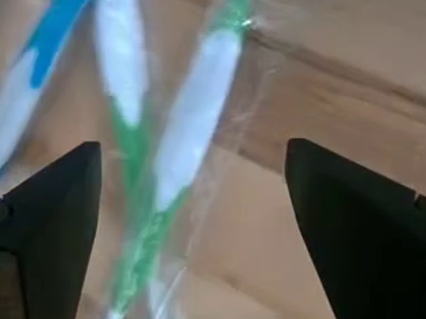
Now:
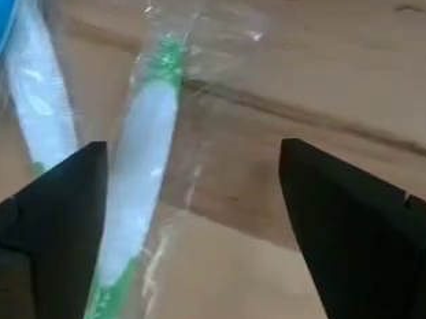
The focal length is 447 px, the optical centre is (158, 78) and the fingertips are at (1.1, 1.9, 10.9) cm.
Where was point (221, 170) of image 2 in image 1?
[271, 118]
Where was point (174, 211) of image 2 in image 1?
[225, 152]
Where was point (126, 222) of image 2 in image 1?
[183, 151]
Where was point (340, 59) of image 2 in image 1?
[394, 25]
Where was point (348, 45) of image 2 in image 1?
[403, 13]
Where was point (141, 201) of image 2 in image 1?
[198, 136]
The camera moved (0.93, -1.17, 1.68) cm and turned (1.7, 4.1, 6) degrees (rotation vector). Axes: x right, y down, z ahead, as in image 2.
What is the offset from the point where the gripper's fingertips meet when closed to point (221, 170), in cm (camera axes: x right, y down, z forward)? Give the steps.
Same point in image 1: (271, 118)
Lens distortion: small
With the camera's turn undone = (271, 118) rotated by (-1.7, -4.1, -6) degrees = (242, 120)
Disparity in y = 120 - 170 = -50 px
Pixels from centre = 120 - 78 = 42 px
Depth = (focal length × move down - pixels from centre × move ahead) / disparity = (447 × (-1.17) - 42 × 1.68) / (-50) = (-522.99 - 70.56) / (-50) = -593.55 / (-50) = 11.9 cm
Right of the camera = (x - centre x) × depth / focal length = (221 - 158) × 11.9 / 447 = 1.7 cm
Down from the camera = (y - centre y) × depth / focal length = (170 - 78) × 11.9 / 447 = 2.4 cm
Offset = (right, down, depth) - fingertips = (1.7, 2.4, 11.9) - (1.1, 1.9, 10.9) = (0.6, 0.5, 1.0) cm
If I closed now, would that point be between the fingertips? maybe
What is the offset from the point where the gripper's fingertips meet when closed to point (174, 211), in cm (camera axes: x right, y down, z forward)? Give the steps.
Same point in image 1: (225, 152)
Lens distortion: small
With the camera's turn undone = (225, 152) rotated by (-1.7, -4.1, -6) degrees = (201, 159)
Disparity in y = 159 - 211 = -52 px
Pixels from centre = 159 - 78 = 81 px
Depth = (focal length × move down - pixels from centre × move ahead) / disparity = (447 × (-1.17) - 81 × 1.68) / (-52) = (-522.99 - 136.08) / (-52) = -659.07 / (-52) = 12.7 cm
Right of the camera = (x - centre x) × depth / focal length = (174 - 158) × 12.7 / 447 = 0.5 cm
Down from the camera = (y - centre y) × depth / focal length = (211 - 78) × 12.7 / 447 = 3.8 cm
Offset = (right, down, depth) - fingertips = (0.5, 3.8, 12.7) - (1.1, 1.9, 10.9) = (-0.6, 1.9, 1.8) cm
If I closed now, would that point be between the fingertips? no
